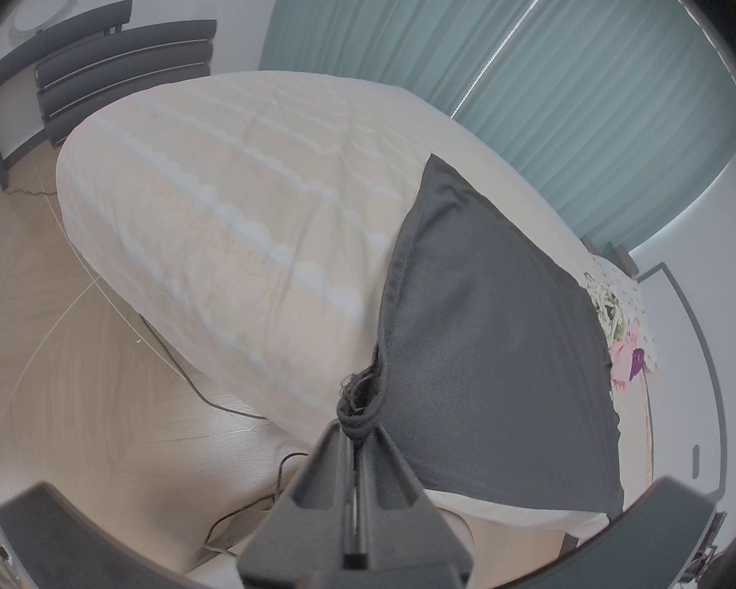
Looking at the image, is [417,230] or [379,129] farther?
[379,129]

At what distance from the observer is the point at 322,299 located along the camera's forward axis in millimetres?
148

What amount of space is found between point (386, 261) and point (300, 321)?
0.09 meters

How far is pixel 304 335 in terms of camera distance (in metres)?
0.14

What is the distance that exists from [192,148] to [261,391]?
9.71 inches

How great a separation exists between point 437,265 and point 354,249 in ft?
0.28

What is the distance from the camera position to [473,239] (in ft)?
0.87

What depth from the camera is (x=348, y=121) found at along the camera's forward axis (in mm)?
327

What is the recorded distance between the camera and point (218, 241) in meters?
0.14

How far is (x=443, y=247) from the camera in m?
0.23

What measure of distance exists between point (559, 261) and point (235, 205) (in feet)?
2.31

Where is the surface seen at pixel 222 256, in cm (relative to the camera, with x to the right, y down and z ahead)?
(-10.0, -2.8, 13.8)

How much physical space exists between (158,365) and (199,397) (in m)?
0.13

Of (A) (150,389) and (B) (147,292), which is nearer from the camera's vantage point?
(B) (147,292)

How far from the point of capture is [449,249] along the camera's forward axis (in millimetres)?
231

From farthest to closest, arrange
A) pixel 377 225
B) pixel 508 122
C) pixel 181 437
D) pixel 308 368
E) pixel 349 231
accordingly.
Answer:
pixel 508 122, pixel 181 437, pixel 377 225, pixel 349 231, pixel 308 368

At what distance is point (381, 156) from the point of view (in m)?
0.30

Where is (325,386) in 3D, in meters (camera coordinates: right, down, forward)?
(-0.028, 0.062, 0.141)

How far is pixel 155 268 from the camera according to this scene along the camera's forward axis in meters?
0.13

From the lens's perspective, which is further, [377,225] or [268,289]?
[377,225]

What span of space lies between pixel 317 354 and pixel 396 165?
0.945 ft

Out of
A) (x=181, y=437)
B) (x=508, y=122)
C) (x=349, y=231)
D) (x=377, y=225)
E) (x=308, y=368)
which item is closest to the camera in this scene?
(x=308, y=368)

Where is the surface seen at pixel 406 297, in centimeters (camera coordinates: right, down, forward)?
(3.0, 0.2, 17.8)
